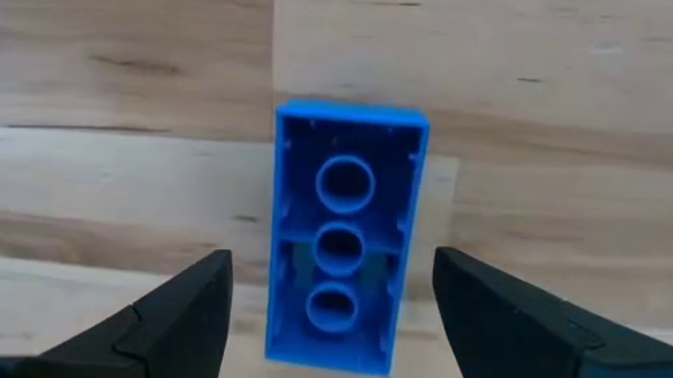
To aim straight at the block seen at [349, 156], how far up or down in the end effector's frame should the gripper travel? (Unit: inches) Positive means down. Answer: -1.1
